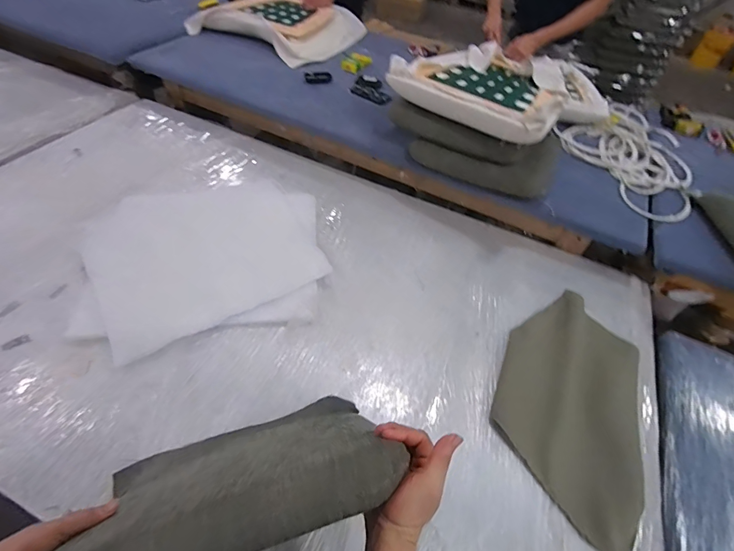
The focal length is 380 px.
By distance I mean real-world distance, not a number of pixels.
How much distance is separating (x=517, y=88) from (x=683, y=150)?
2.363 ft

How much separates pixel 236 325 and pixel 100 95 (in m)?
1.383

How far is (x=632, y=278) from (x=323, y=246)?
944 mm

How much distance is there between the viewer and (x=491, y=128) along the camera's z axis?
1049 millimetres

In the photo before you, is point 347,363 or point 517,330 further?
point 517,330

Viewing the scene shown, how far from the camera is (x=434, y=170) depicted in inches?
50.54

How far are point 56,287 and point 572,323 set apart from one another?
1336mm

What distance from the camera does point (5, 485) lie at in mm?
688

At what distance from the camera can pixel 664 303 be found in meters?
1.173

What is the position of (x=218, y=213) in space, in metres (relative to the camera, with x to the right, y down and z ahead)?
(-0.456, -0.190, 1.172)

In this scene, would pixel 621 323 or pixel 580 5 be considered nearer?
pixel 621 323

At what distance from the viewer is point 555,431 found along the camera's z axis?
2.684ft

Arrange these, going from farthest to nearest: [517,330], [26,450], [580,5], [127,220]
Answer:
[580,5]
[127,220]
[517,330]
[26,450]

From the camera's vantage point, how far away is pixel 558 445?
0.801m

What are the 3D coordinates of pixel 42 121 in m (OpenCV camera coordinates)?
(-1.216, -0.576, 1.434)

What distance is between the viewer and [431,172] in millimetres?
1309

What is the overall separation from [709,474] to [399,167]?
1.153m

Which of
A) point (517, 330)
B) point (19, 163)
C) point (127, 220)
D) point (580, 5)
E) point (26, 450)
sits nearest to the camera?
point (26, 450)

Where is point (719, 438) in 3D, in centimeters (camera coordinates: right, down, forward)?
(78.6, 36.4, 85.2)

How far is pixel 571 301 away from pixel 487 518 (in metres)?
0.616

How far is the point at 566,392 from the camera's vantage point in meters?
0.870

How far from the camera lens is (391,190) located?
4.490 ft
